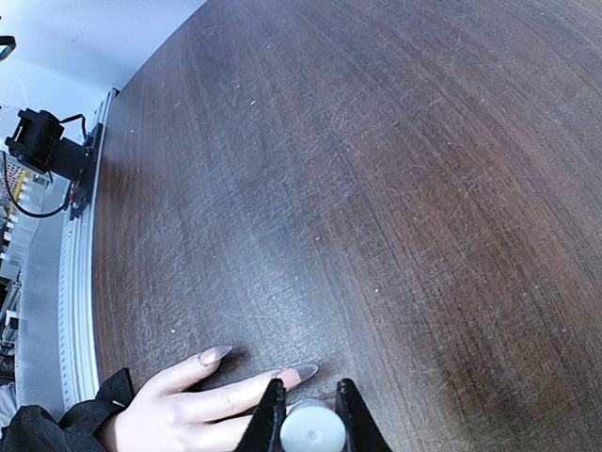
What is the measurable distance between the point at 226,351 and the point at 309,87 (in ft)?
0.628

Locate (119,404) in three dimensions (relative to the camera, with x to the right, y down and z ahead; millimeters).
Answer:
(-159, 155, 212)

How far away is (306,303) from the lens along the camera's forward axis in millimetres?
171

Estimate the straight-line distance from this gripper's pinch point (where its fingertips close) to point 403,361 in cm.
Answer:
6.2

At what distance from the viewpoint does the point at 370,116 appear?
188mm

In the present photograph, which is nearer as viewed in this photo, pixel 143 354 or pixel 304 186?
pixel 304 186

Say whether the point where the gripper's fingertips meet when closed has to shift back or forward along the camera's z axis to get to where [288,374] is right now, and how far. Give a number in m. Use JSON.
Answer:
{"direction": "forward", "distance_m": 0.050}

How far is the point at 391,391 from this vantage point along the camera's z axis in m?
0.133

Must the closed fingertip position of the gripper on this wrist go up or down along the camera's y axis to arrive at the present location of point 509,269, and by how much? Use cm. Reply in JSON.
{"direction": "up", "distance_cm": 3.4}

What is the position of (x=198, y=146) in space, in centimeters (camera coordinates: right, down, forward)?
(-9.8, -7.2, 27.9)

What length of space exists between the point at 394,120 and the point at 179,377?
0.208 meters

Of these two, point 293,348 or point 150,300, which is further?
point 150,300

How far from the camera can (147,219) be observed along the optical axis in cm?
28.9

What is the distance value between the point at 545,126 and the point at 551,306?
9.1 centimetres

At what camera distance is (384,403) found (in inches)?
5.20

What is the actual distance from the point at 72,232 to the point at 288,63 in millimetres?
415

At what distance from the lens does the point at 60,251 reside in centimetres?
42.5

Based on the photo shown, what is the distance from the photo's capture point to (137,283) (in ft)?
0.872

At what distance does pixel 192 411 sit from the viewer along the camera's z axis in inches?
6.08

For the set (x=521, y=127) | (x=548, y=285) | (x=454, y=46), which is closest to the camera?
(x=548, y=285)

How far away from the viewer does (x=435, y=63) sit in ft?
0.574

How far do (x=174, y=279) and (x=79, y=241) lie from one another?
272 millimetres

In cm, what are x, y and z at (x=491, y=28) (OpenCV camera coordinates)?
(12.4, -12.9, 15.9)

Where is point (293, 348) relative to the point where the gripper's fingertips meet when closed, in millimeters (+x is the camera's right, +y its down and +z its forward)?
(-8, 14, 74)

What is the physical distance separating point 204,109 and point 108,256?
0.198 metres

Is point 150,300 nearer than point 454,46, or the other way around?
point 454,46

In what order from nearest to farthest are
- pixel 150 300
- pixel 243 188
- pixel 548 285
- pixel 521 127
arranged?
pixel 548 285 → pixel 521 127 → pixel 243 188 → pixel 150 300
